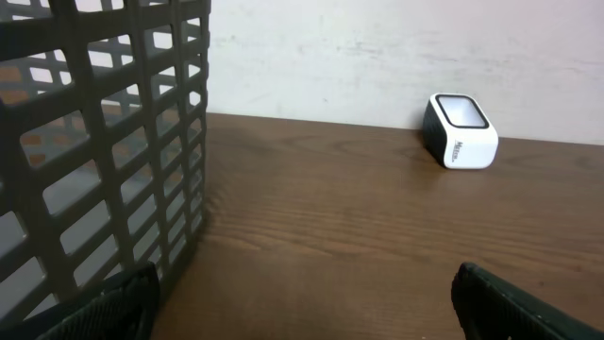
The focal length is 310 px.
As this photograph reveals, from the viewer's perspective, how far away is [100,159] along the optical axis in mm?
140

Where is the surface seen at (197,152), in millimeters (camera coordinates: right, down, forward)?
(-92, -16, 265)

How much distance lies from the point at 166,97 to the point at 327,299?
0.701ft

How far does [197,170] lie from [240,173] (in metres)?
0.190

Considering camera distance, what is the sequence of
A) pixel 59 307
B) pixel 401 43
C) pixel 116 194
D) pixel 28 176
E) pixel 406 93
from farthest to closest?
1. pixel 406 93
2. pixel 401 43
3. pixel 116 194
4. pixel 28 176
5. pixel 59 307

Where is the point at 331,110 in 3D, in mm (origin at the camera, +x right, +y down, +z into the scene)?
(54, -119, 610)

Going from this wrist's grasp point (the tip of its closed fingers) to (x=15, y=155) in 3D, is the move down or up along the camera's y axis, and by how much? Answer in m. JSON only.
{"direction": "up", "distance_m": 0.039}

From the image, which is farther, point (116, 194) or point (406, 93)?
point (406, 93)

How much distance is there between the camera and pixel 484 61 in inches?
21.49

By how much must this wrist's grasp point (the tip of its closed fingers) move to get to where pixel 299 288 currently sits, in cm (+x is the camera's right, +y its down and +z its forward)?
(-0.3, 7.7, 19.2)

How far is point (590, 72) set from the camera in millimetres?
545

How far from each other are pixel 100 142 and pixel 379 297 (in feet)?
0.840

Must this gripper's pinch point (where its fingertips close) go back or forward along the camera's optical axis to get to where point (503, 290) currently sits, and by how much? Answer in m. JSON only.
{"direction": "back", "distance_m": 0.021}

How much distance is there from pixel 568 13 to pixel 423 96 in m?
0.253

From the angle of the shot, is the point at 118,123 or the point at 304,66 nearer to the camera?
the point at 118,123

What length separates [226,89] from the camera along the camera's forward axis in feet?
1.966

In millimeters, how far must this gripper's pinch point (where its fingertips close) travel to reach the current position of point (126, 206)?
119

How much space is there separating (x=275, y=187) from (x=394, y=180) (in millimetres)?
178

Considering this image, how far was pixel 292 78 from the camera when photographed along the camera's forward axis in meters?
0.582

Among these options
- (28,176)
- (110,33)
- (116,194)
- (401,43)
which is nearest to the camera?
(28,176)

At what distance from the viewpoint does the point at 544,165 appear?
1.731 feet

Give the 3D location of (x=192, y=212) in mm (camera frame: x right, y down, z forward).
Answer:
(-96, 36, 264)

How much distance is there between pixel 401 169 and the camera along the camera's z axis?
1.593ft

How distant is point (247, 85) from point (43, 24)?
0.505m

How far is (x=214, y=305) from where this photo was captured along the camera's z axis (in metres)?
0.266

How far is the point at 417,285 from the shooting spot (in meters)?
0.299

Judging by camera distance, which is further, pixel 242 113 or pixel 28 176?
pixel 242 113
